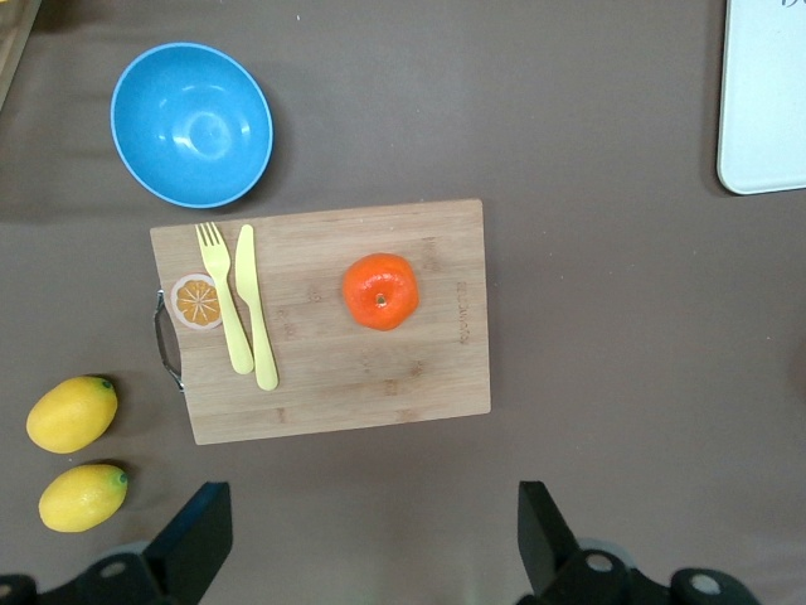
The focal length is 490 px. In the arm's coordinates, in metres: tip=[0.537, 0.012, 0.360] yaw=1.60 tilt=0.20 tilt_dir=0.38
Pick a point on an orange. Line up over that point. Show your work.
Orange: pixel (379, 286)
Spot straight below the gripper: (372, 288)
Offset right in the picture: about 0.006 m
Offset up in the picture: about 0.001 m
Picture right, in the arm's axes = (cos(yaw), sin(yaw)) = (cos(1.60), sin(1.60)) = (-0.029, 1.000)
Picture up, in the arm's axes = (-sin(yaw), cos(yaw)) = (-1.000, -0.029)
Move = offset right * picture right + offset up * picture up = 0.006 * (-0.029, 1.000) + 0.001 * (-1.000, -0.029) = (-0.001, 0.006) m
New position = tip + move = (0.537, 0.012) + (-0.001, 0.006) = (0.536, 0.018) m
Distance to move = sqrt((-0.001)^2 + 0.006^2) = 0.006 m
Lined up before the move (within 0.02 m)? 0.006 < 0.02, so yes
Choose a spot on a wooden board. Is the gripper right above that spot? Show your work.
Wooden board: pixel (348, 374)
Spot straight below the gripper: (372, 288)
Offset right in the picture: about -0.030 m
Offset up in the picture: about -0.108 m
Picture right, in the arm's axes = (cos(yaw), sin(yaw)) = (cos(1.60), sin(1.60)) = (-0.029, 1.000)
Picture up, in the arm's axes = (-sin(yaw), cos(yaw)) = (-1.000, -0.029)
Move = offset right * picture right + offset up * picture up = -0.030 * (-0.029, 1.000) + (-0.108) * (-1.000, -0.029) = (0.109, -0.027) m
New position = tip + move = (0.537, 0.012) + (0.109, -0.027) = (0.646, -0.015) m
Distance to move = sqrt(0.109^2 + (-0.027)^2) = 0.112 m
Lined up (within 0.02 m)? 0.112 >= 0.02, so no
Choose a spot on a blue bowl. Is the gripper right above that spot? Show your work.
Blue bowl: pixel (192, 116)
Spot straight below the gripper: (372, 288)
Offset right in the picture: about -0.162 m
Offset up in the picture: about 0.155 m
Picture right, in the arm's axes = (cos(yaw), sin(yaw)) = (cos(1.60), sin(1.60)) = (-0.029, 1.000)
Picture up, in the arm's axes = (-sin(yaw), cos(yaw)) = (-1.000, -0.029)
Move = offset right * picture right + offset up * picture up = -0.162 * (-0.029, 1.000) + 0.155 * (-1.000, -0.029) = (-0.150, -0.166) m
New position = tip + move = (0.537, 0.012) + (-0.150, -0.166) = (0.387, -0.154) m
Distance to move = sqrt((-0.150)^2 + (-0.166)^2) = 0.224 m
Lined up (within 0.02 m)? 0.224 >= 0.02, so no
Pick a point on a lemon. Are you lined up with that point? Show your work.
Lemon: pixel (73, 415)
Spot straight below the gripper: (372, 288)
Offset right in the picture: about -0.296 m
Offset up in the picture: about -0.120 m
Picture right, in the arm's axes = (cos(yaw), sin(yaw)) = (cos(1.60), sin(1.60)) = (-0.029, 1.000)
Picture up, in the arm's axes = (-sin(yaw), cos(yaw)) = (-1.000, -0.029)
Move = offset right * picture right + offset up * picture up = -0.296 * (-0.029, 1.000) + (-0.120) * (-1.000, -0.029) = (0.129, -0.293) m
New position = tip + move = (0.537, 0.012) + (0.129, -0.293) = (0.666, -0.281) m
Distance to move = sqrt(0.129^2 + (-0.293)^2) = 0.320 m
Lined up (within 0.02 m)? 0.320 >= 0.02, so no
